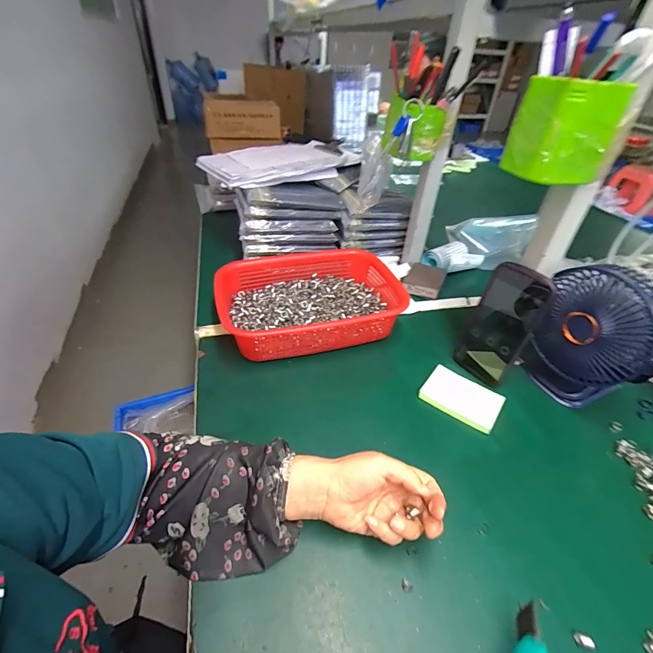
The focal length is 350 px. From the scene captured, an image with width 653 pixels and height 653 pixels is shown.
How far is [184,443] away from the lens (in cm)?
33.7

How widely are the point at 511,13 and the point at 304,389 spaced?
64.2 cm

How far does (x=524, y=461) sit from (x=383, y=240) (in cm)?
49.4

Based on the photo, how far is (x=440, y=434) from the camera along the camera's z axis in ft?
1.479

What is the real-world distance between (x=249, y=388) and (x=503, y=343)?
364 millimetres

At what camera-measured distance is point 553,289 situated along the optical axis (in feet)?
1.377

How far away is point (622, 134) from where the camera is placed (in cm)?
34.7

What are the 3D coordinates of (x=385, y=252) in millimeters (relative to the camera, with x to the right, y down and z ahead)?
(129, -164, 772)

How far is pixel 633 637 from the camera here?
29.8 centimetres

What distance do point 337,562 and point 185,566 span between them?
0.447 feet

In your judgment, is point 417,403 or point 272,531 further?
point 417,403

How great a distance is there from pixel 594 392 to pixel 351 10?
3.787 feet

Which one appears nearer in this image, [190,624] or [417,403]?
[190,624]

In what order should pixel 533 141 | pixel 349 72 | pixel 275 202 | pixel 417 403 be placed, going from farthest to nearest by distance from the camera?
pixel 349 72 → pixel 275 202 → pixel 417 403 → pixel 533 141

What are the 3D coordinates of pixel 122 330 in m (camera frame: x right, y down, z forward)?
(-1.216, 0.022, 2.085)

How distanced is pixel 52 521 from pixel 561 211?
0.538 meters

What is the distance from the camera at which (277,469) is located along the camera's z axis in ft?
1.055

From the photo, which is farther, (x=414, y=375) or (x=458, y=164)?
(x=458, y=164)

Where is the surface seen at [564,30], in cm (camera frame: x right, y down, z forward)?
(21.4, -26.6, 31.5)

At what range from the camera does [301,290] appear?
0.613 metres

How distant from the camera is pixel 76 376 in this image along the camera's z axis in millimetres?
1743

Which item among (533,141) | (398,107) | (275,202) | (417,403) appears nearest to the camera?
(533,141)

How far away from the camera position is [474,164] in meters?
1.592
